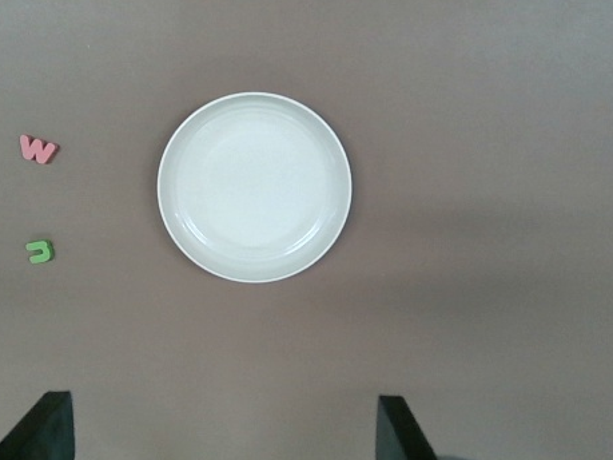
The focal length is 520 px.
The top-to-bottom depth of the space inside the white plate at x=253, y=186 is 1.6cm.
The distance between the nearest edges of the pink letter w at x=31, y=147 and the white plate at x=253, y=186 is 11.0cm.
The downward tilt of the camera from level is 73°.
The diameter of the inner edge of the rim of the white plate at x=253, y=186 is 18.6cm.
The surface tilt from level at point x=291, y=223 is 3°.
